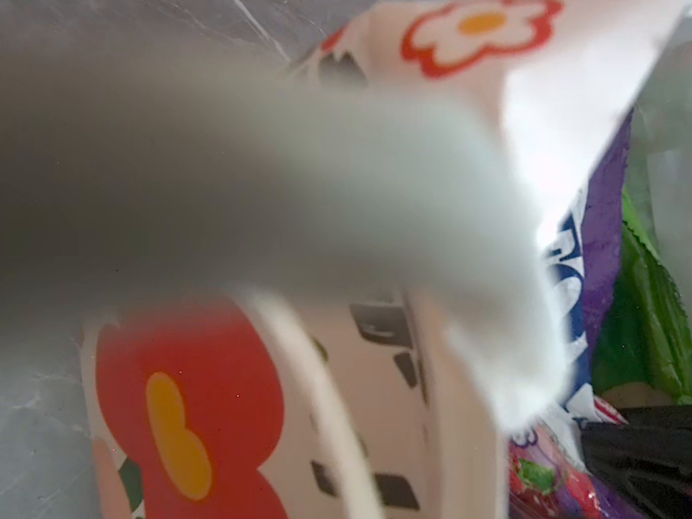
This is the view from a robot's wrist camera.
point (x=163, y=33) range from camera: 0.38 m
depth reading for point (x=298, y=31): 0.42 m
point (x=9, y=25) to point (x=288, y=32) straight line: 0.17 m
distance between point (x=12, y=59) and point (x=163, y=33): 0.09 m
